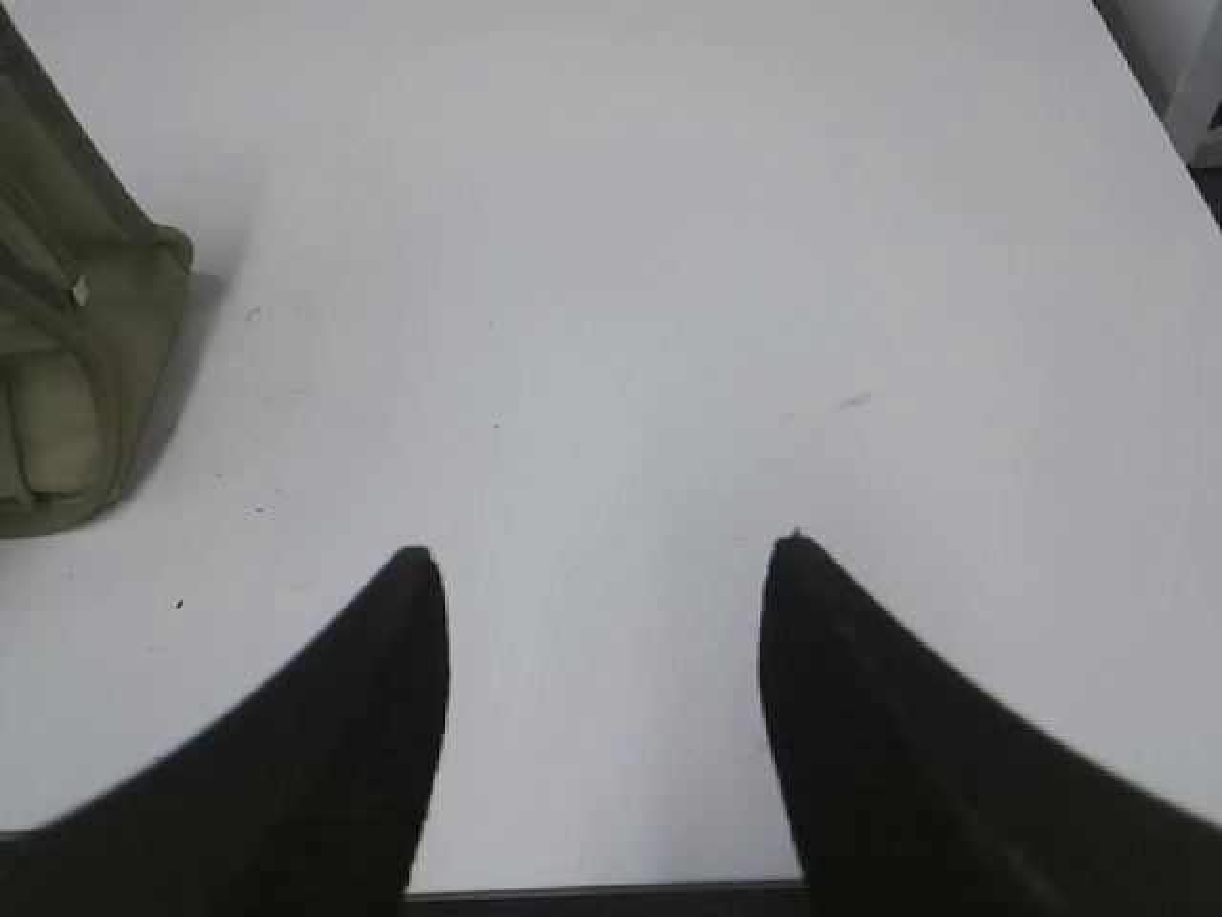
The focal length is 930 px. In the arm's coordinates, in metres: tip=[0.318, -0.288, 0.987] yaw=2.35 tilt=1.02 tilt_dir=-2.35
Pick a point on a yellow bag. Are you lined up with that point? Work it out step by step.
Yellow bag: pixel (77, 365)
Spot straight below the gripper: (612, 884)
Gap right in the picture ~ -0.215 m
Gap up in the picture ~ 0.195 m
Picture right, in the arm's axes = (cos(yaw), sin(yaw)) = (cos(2.35), sin(2.35)) = (-0.703, 0.711)
Picture up, in the arm's axes = (-sin(yaw), cos(yaw)) = (-0.711, -0.703)
Move = gap right * picture right + gap up * picture up = -0.215 * (-0.703, 0.711) + 0.195 * (-0.711, -0.703) = (0.013, -0.290) m
New position = tip + move = (0.318, -0.288) + (0.013, -0.290) = (0.331, -0.578) m
Length of the move = sqrt(0.013**2 + (-0.290)**2) = 0.290 m
Lined up (within 0.02 m)? 0.290 >= 0.02, so no
